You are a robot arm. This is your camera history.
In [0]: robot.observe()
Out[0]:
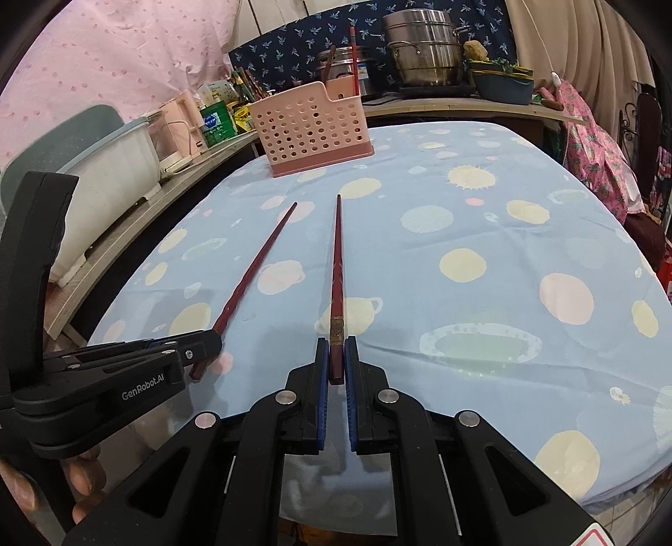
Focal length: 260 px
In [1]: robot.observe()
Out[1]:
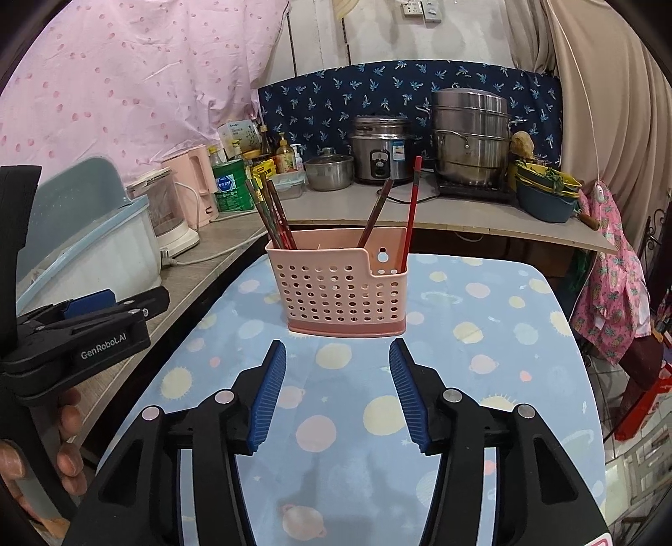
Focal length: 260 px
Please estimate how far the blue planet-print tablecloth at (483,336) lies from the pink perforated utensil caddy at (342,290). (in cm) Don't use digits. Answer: Twenty-two centimetres
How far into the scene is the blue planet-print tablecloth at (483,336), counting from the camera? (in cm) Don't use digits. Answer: Thirty-four centimetres
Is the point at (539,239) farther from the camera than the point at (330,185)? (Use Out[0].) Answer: No
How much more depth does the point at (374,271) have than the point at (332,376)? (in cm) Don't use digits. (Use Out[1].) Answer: Six centimetres
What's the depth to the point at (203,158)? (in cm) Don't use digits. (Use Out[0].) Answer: Sixty centimetres
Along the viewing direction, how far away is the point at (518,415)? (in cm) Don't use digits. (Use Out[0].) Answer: Nine centimetres
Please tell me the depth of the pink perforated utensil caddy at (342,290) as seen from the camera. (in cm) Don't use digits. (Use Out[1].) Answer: Thirty-four centimetres
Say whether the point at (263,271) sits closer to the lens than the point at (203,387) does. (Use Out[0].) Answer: No
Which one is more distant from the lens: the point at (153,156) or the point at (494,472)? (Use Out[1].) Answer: The point at (153,156)
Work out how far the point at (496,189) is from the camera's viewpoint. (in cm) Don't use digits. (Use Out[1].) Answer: Seventy centimetres
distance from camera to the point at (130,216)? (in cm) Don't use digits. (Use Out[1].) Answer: Thirty-three centimetres
